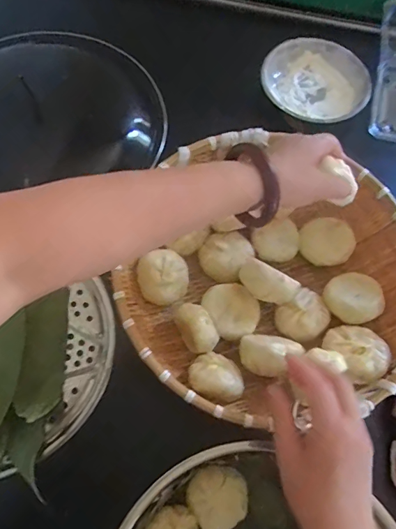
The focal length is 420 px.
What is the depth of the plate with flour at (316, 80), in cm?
70.4
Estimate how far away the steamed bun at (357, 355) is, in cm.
49.1
